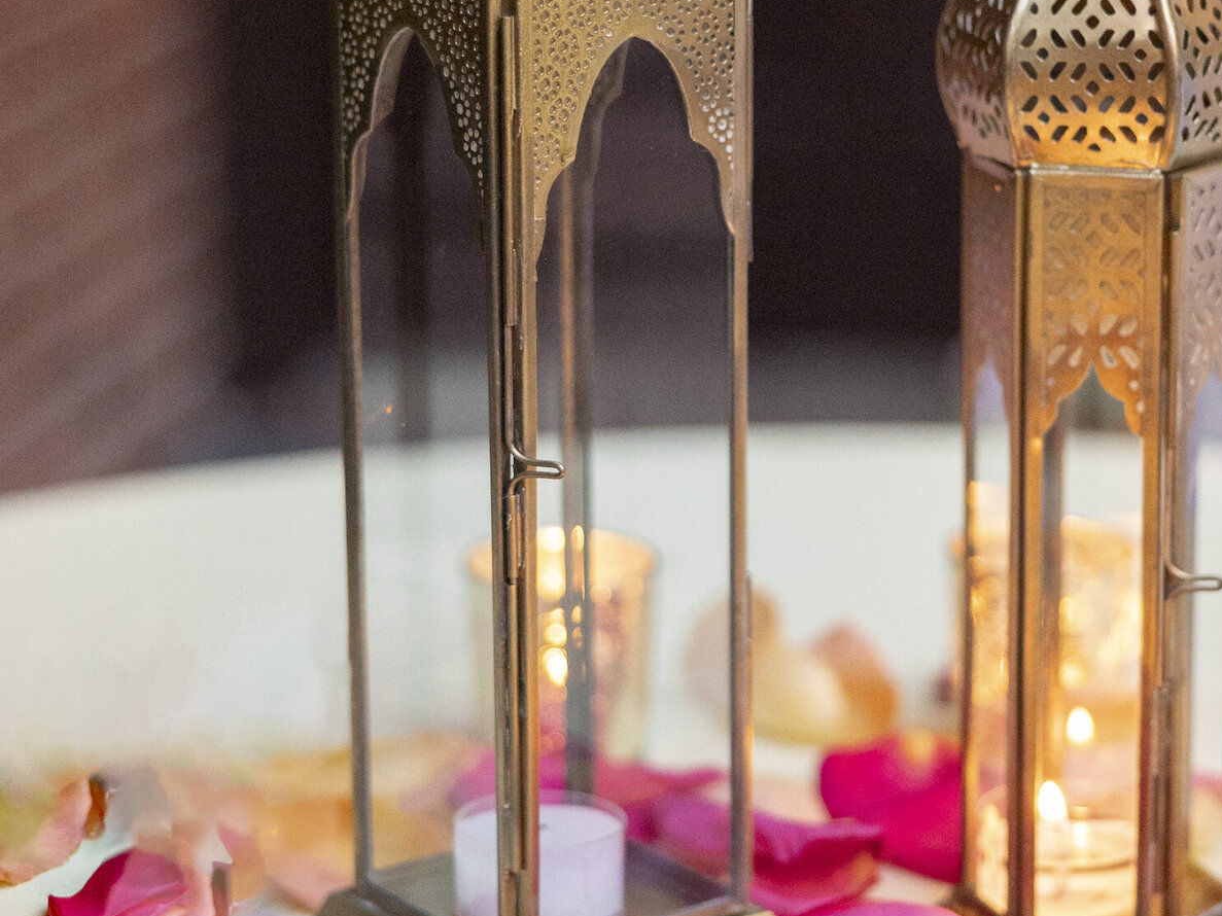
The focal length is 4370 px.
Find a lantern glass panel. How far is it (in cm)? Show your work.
Pixel: (420, 484)
Endpoints: (413, 39), (428, 913)
Span in pixels = √((428 − 413)² + (913 − 39)²) = 874 px
Physical span ≈ 21.0 cm
Depth = focal length × physical span / span in pixels = 4370 × 21.0 / 874 = 105.0 cm
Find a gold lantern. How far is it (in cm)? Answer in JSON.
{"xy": [539, 234], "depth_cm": 96.1}
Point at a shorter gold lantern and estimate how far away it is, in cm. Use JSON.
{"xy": [1107, 380], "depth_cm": 99.8}
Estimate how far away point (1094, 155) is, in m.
0.984
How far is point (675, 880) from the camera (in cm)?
102.1
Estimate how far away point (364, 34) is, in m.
0.989
